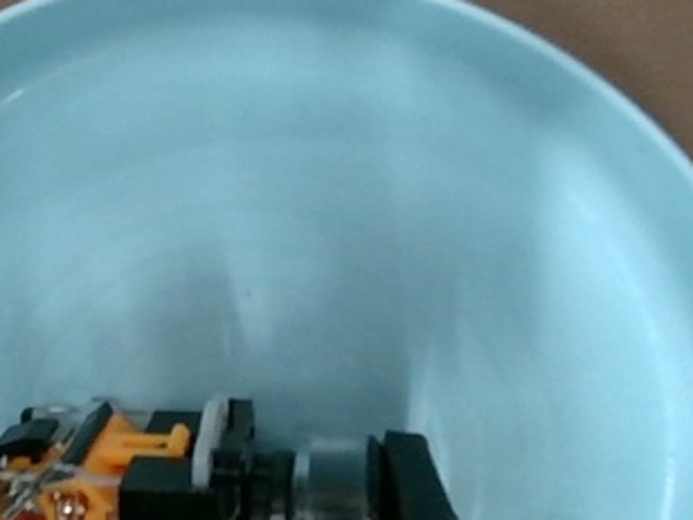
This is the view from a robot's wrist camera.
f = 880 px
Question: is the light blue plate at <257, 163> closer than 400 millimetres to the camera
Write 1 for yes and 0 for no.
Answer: 1

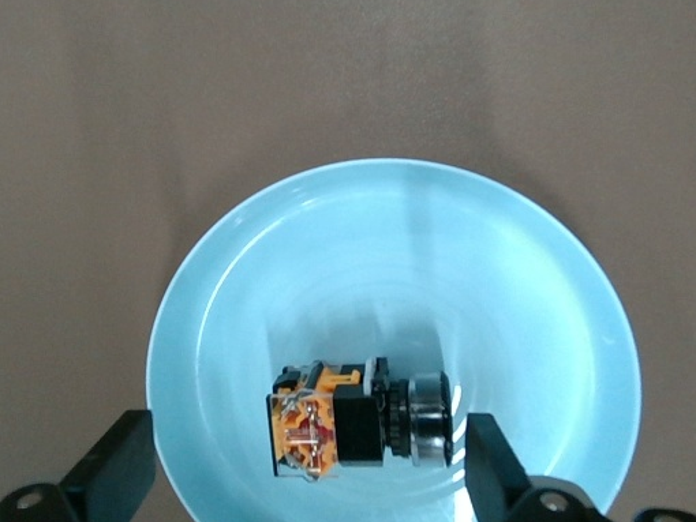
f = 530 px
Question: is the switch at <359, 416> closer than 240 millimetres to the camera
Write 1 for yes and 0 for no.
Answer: 1

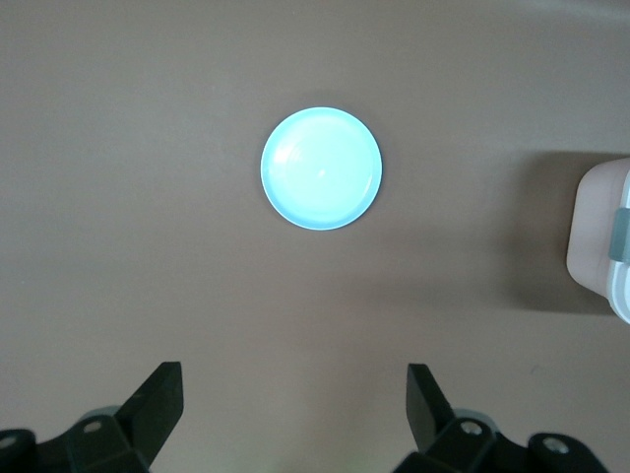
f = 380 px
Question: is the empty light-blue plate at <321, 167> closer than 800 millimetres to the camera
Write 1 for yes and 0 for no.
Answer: 1

